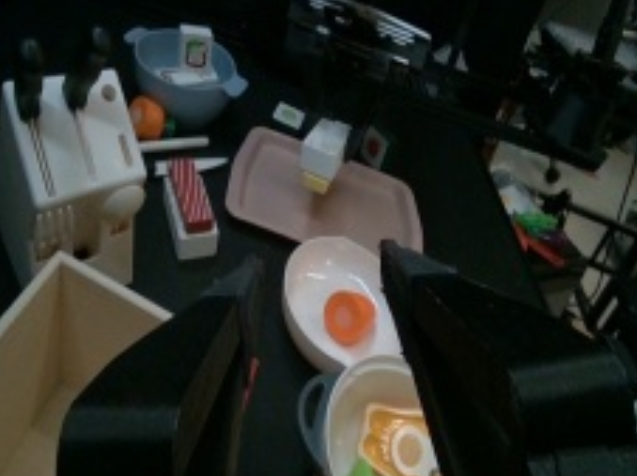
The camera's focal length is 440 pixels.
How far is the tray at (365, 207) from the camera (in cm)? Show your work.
Real size ≈ 22.7 cm
Opposite edges: (232, 165), (421, 238)
Size in the image = √((421 - 232)² + (238 - 165)²) = 203 px
Distance from the camera = focal length × real size / size in the image = 440 × 22.7 / 203 = 49.2 cm
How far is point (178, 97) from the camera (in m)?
0.496
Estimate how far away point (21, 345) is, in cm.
22.2
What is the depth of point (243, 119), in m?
0.592
